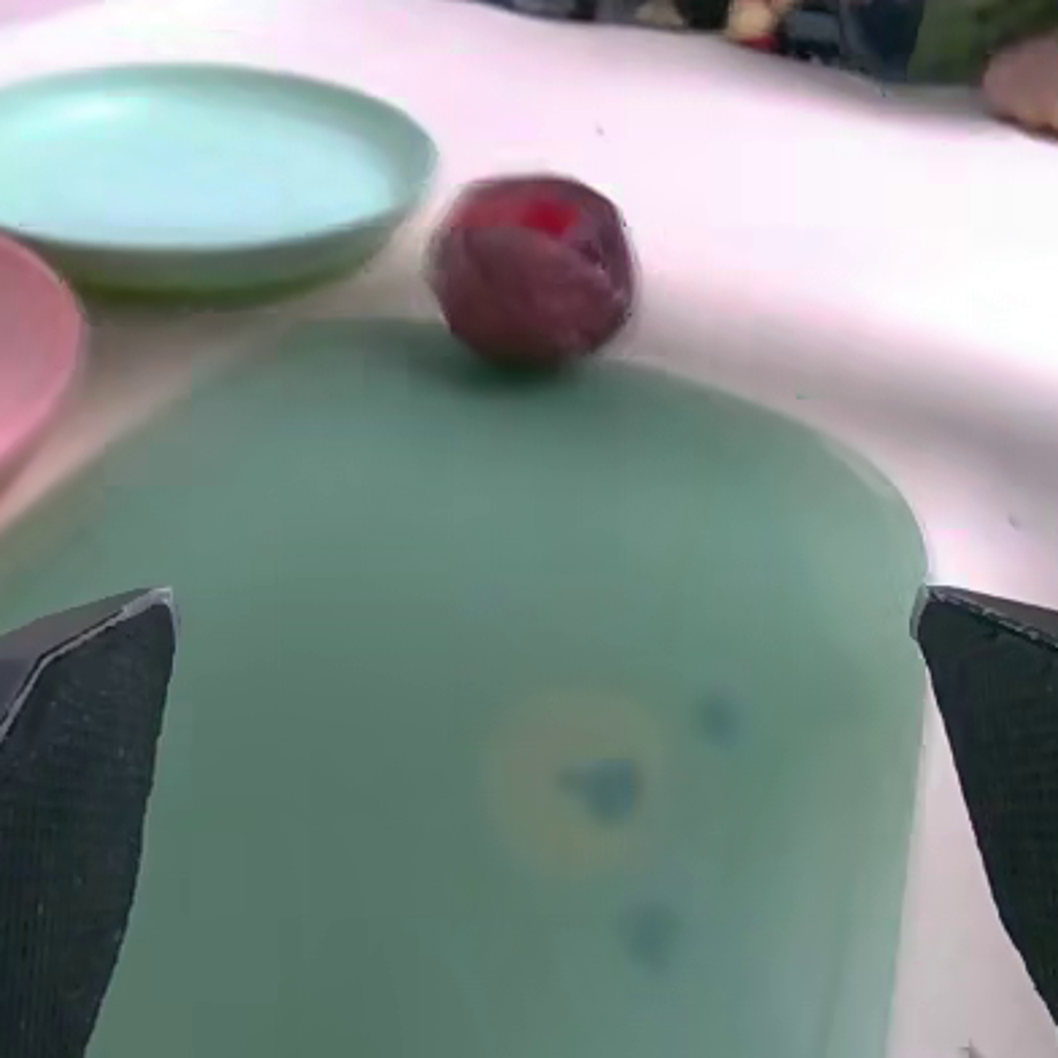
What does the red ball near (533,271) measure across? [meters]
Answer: 0.060 meters.
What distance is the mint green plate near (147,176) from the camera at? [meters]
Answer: 0.426 meters.
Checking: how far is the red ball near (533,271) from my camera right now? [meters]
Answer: 0.294 meters.
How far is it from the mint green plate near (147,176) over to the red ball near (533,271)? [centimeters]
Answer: 20.9 centimeters.
